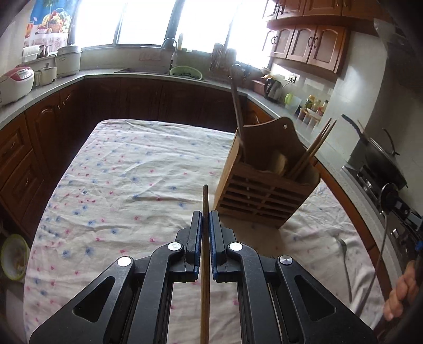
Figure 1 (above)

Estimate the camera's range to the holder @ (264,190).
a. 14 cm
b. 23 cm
b.
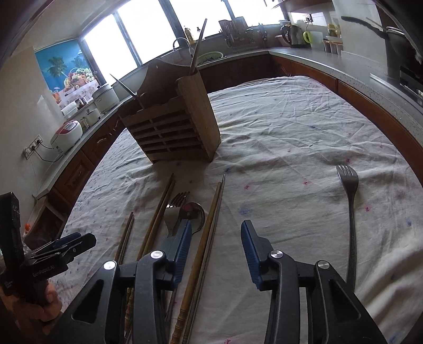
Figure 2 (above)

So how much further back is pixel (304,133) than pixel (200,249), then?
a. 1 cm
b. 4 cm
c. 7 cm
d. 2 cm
c.
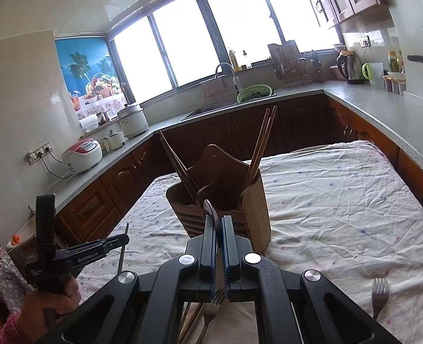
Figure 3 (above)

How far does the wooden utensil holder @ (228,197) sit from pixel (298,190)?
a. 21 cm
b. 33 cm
a.
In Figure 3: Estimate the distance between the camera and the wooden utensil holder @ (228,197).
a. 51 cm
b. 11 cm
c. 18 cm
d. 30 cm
d.
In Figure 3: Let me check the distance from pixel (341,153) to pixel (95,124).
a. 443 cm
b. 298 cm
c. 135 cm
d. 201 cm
d.
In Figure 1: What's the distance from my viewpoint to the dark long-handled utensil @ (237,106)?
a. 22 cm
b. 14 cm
a.
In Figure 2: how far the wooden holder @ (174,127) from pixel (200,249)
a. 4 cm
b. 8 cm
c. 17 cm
c.
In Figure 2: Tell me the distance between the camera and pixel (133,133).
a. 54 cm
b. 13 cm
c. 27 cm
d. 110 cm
c.
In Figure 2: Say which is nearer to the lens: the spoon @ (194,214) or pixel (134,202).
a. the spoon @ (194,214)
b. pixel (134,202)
a.
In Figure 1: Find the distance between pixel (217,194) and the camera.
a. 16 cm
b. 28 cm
b.
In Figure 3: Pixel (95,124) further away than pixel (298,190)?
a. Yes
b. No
a.
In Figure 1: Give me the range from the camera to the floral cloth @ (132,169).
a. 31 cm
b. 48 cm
a.
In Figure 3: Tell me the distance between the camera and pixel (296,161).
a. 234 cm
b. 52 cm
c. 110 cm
b.
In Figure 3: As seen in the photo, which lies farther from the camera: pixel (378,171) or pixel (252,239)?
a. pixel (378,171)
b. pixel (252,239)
a.
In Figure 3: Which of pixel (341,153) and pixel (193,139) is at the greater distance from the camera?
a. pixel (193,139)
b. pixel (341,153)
a.
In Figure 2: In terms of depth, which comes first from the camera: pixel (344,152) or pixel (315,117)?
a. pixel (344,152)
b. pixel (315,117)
a.
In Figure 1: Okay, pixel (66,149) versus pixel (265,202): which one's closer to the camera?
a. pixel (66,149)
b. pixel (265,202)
b.
